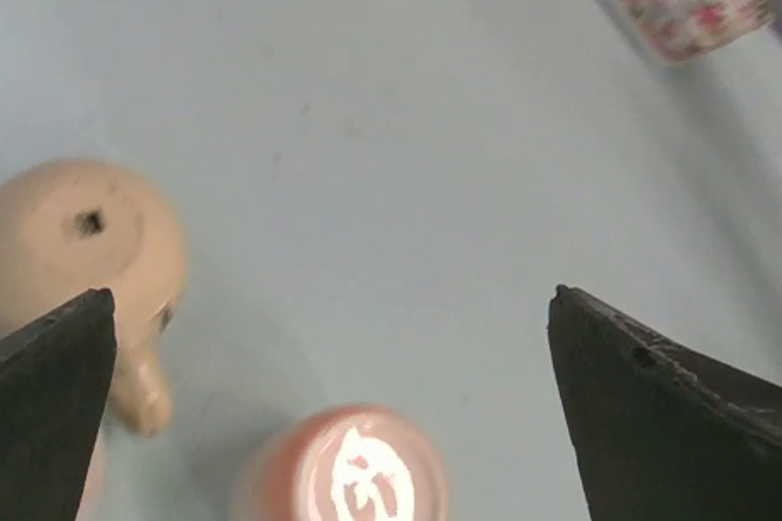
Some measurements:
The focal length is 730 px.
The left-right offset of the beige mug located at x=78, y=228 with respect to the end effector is 0.112 m left.
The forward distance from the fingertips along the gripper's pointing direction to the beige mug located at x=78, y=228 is 0.117 m.
